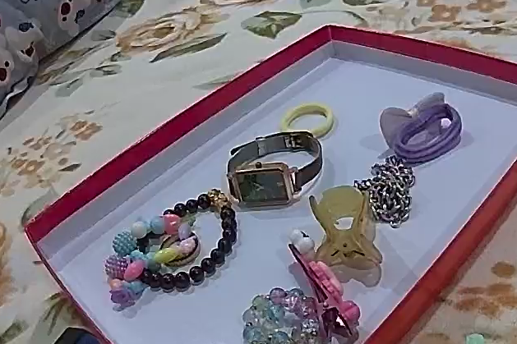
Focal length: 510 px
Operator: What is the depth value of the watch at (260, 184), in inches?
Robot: 11.3 inches
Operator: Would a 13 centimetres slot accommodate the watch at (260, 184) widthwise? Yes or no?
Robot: yes
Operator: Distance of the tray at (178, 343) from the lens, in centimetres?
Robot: 22.4 centimetres
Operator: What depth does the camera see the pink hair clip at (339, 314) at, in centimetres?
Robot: 20.4 centimetres
